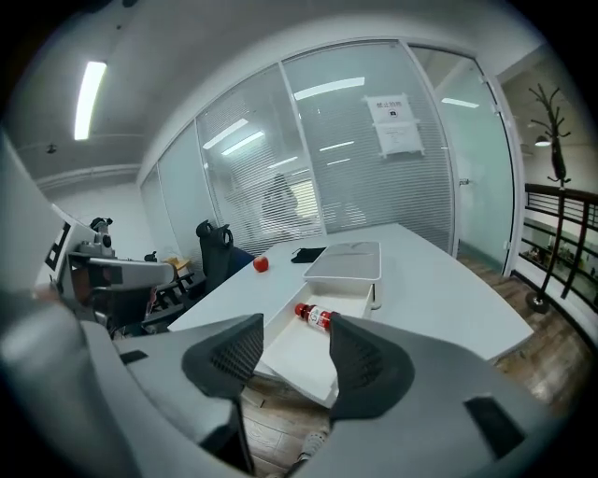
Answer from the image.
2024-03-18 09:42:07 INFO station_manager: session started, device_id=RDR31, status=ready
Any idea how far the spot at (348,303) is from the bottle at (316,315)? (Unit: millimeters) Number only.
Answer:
104
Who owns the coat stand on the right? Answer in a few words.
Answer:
Can't tell from the photo.
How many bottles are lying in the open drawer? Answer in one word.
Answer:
One
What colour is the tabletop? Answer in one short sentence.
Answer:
The tabletop is white.
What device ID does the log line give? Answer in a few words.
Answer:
RDR31
